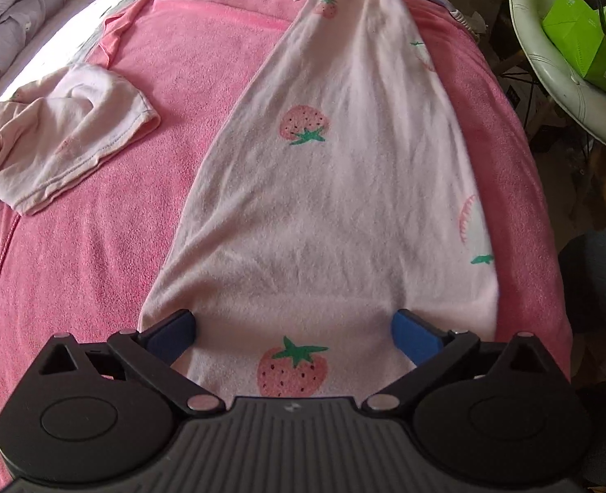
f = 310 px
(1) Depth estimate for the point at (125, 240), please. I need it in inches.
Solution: 6.7
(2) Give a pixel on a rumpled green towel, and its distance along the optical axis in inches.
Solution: No rumpled green towel in this image.
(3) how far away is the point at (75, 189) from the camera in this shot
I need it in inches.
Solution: 7.7
